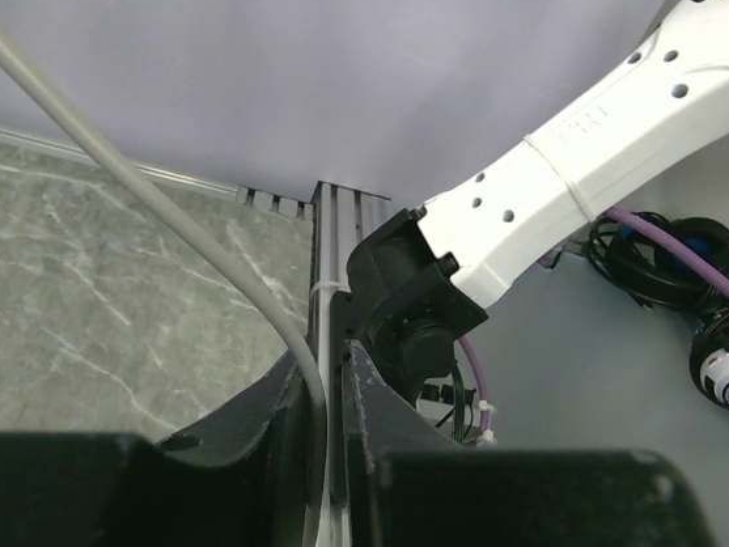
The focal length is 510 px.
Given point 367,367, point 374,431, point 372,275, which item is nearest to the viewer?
point 374,431

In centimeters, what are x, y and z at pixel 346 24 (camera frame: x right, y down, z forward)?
(-1.8, -24.4, 50.5)

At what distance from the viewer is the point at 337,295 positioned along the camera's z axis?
476 millimetres

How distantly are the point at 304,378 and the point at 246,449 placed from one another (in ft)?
0.18

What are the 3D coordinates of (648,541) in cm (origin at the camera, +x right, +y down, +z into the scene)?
(1.8, 1.7, 3.1)

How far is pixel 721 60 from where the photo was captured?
246mm

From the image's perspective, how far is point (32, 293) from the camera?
14.63 inches

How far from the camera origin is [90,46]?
0.50 meters

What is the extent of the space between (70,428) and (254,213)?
0.28 metres

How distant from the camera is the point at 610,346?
580mm

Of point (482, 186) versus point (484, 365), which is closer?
point (482, 186)

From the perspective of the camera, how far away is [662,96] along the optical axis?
10.11 inches

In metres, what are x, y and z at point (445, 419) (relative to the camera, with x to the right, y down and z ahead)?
(0.064, 0.116, 0.406)

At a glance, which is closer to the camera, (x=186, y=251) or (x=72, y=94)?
(x=186, y=251)

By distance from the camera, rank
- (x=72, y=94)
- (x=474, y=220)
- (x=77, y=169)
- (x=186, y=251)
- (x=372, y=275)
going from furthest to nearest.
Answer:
(x=72, y=94), (x=77, y=169), (x=186, y=251), (x=372, y=275), (x=474, y=220)

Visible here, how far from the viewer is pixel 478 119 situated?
0.58 meters

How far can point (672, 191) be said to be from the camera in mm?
738

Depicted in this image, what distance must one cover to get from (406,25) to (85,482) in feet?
1.79

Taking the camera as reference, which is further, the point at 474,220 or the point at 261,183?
the point at 261,183

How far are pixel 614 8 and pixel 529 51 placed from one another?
3.39 inches

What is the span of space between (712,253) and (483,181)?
0.57 metres

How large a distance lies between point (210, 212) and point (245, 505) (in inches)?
18.99

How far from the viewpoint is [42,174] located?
46.8cm
